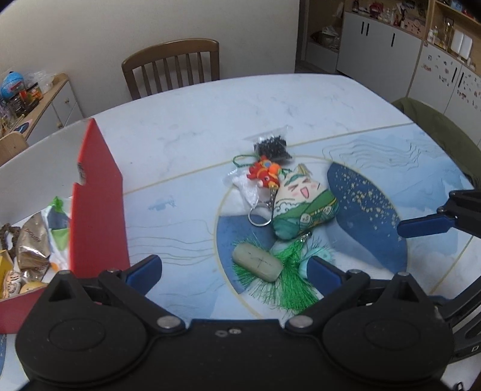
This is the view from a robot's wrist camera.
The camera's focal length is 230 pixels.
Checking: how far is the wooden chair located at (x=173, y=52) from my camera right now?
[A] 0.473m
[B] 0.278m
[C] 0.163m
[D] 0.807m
D
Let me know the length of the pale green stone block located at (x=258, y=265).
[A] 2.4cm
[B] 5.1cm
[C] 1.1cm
B
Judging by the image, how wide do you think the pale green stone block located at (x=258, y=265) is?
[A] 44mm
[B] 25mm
B
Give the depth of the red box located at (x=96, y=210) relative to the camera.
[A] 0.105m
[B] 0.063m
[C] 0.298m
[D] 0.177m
D
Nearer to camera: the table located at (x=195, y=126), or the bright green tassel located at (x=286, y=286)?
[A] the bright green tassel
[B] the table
A
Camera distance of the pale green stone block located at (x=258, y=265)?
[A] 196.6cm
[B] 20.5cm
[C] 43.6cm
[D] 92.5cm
B
